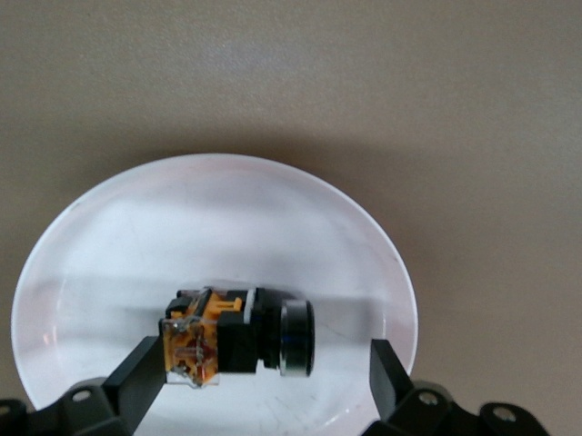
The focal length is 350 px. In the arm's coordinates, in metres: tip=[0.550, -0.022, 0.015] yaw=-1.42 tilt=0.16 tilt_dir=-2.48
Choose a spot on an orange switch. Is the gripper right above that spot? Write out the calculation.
Orange switch: pixel (232, 334)
Going straight down, the gripper lands at: (270, 347)
Gap right in the image ≈ -0.016 m
Gap up in the image ≈ 0.015 m
Image right, in the arm's axes = (cos(yaw), sin(yaw)) = (cos(-1.42), sin(-1.42)) = (0.150, -0.989)
Image up, in the arm's axes = (-sin(yaw), cos(yaw)) = (0.989, 0.150)
Move = gap right · image right + gap up · image up = -0.016 · (0.150, -0.989) + 0.015 · (0.989, 0.150) = (0.012, 0.018) m
New position = tip + move = (0.550, -0.022) + (0.012, 0.018) = (0.562, -0.004) m
Distance to move = √(0.012² + 0.018²) = 0.022 m
Lined up (within 0.02 m)? 0.022 ≥ 0.02, so no
